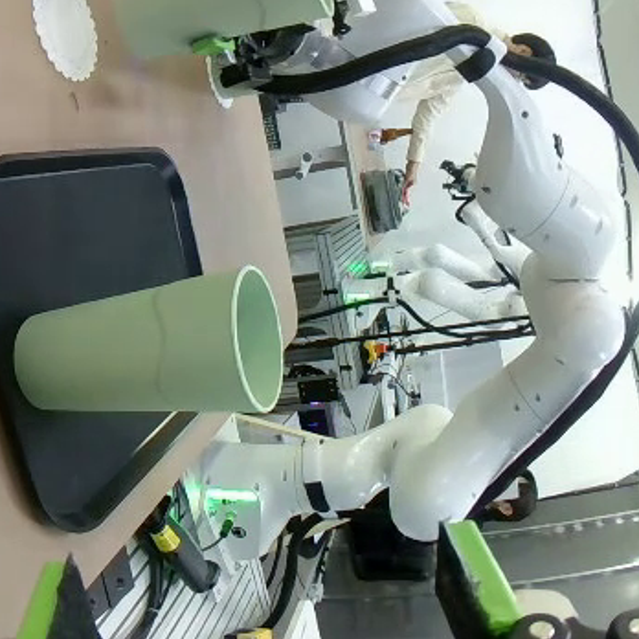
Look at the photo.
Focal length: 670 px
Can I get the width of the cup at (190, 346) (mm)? 70mm
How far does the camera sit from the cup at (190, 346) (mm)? 352mm
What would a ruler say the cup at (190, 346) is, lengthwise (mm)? 168mm
